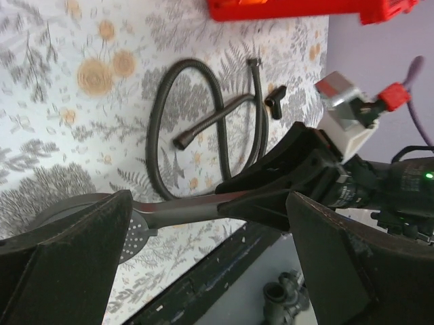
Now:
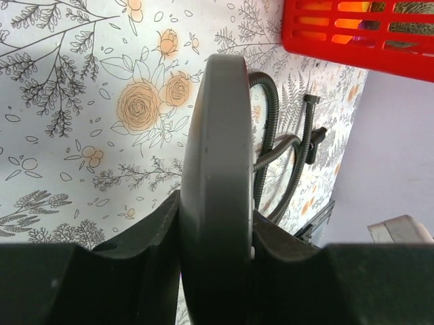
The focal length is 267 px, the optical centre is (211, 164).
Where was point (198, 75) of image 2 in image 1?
[138, 51]
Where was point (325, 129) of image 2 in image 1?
[285, 87]
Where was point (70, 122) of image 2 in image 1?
[46, 92]
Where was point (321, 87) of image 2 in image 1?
[271, 50]
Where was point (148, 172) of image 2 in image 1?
[114, 128]
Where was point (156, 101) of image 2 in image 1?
[108, 73]
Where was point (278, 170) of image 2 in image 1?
[244, 126]
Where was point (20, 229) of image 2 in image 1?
[27, 167]
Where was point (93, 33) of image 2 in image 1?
[48, 30]
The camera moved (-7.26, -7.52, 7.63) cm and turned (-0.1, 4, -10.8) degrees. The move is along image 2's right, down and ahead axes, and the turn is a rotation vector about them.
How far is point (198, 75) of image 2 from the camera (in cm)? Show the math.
In image 1: (138, 51)
Lens distortion: small
Corrected for the turn = (138, 51) rotated by (0.1, -4, 10.8) degrees = (141, 35)
Shift in x = 141 − 198 = -57 px
Pixels from centre = 141 − 211 = -70 px
Depth = (focal length × move right − pixels from centre × move ahead) / shift = (267 × (-7.26) − (-70) × 7.63) / (-57) = (-1938.42 − (-534.1)) / (-57) = -1404.32 / (-57) = 24.6 cm
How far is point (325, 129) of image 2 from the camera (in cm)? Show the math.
In image 1: (285, 87)
Lens distortion: small
Corrected for the turn = (285, 87) rotated by (0.1, -4, 10.8) degrees = (278, 101)
Shift in x = 278 − 325 = -47 px
Pixels from centre = 278 − 211 = 67 px
Depth = (focal length × move right − pixels from centre × move ahead) / shift = (267 × (-7.26) − 67 × 7.63) / (-47) = (-1938.42 − 511.21) / (-47) = -2449.63 / (-47) = 52.1 cm
